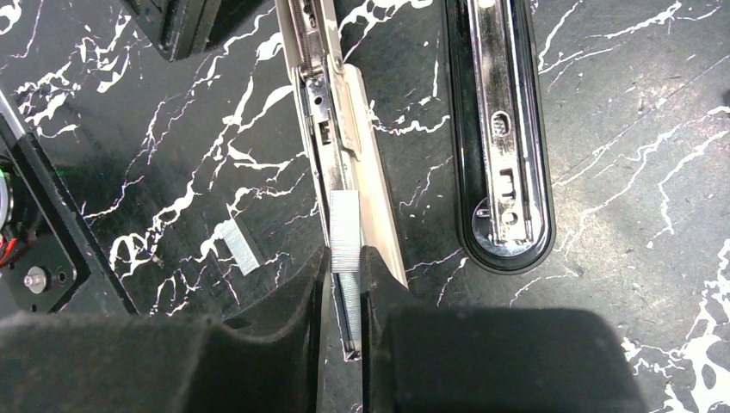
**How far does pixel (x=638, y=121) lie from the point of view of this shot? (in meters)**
0.15 m

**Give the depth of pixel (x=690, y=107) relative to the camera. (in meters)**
0.15 m

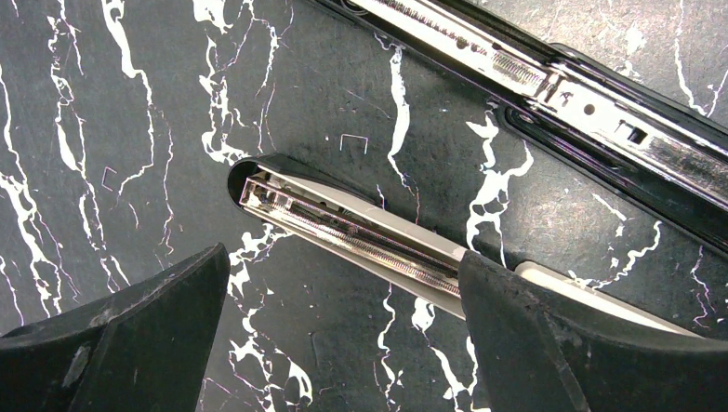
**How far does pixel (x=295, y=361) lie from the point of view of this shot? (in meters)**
0.23 m

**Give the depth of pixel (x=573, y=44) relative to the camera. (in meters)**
0.16 m

